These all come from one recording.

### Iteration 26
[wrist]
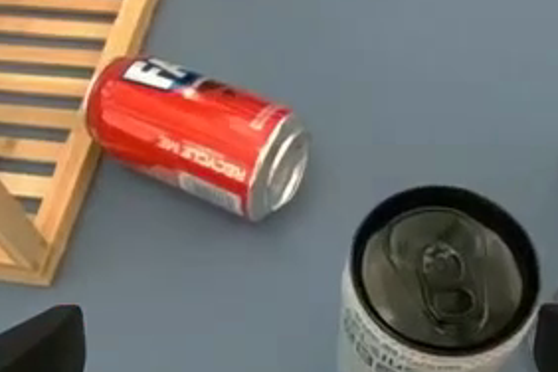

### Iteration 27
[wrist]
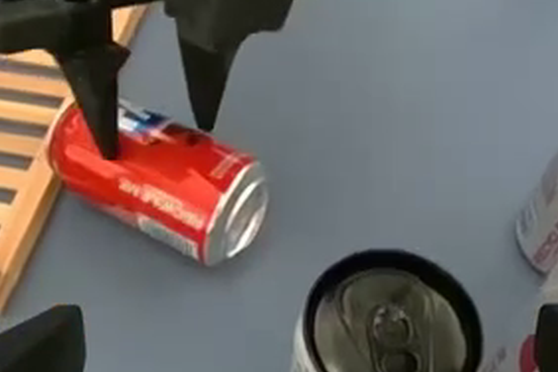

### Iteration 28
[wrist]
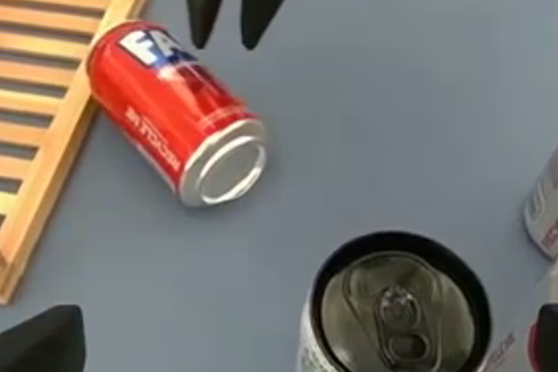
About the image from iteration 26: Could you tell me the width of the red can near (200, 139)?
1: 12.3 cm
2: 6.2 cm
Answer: 2
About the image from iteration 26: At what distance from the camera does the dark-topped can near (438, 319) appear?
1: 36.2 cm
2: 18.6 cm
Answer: 2
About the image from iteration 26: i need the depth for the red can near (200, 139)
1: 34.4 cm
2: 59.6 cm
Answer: 1
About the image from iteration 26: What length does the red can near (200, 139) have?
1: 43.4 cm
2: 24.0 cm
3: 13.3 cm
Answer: 3
